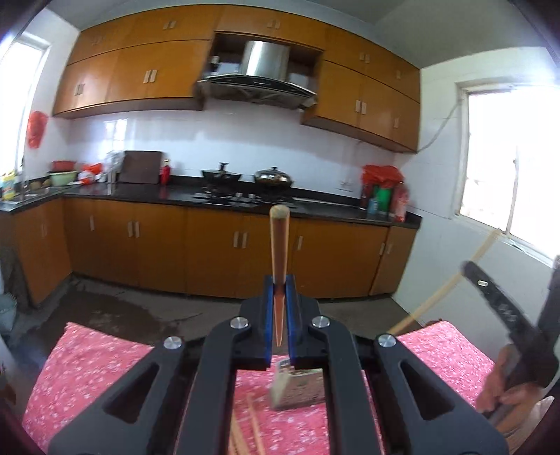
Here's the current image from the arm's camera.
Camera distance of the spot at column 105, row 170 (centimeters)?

147.8

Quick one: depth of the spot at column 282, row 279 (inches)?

4.4

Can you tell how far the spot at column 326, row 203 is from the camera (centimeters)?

199.1

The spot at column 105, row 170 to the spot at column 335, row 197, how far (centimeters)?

226.5

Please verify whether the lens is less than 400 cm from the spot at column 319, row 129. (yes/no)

Yes

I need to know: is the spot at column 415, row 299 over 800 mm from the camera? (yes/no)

Yes

